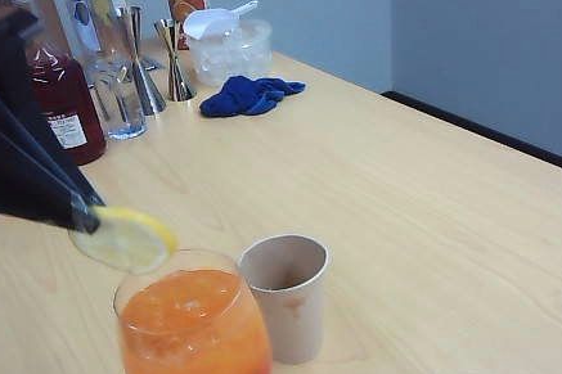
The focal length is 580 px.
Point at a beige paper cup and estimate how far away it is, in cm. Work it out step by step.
Pixel: (282, 266)
Opposite edges: (284, 235), (284, 361)
Size in the image = 361 - 235 = 126 px
Actual size ~ 10.9 cm
Depth = focal length * actual size / size in the image = 580 * 10.9 / 126 = 50.2 cm
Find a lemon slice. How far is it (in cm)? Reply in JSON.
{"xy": [131, 240], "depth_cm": 28.4}
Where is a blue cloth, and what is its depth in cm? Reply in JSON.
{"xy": [242, 95], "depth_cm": 96.2}
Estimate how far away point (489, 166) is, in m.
0.730
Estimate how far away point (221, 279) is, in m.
0.306
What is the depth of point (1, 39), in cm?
25.3
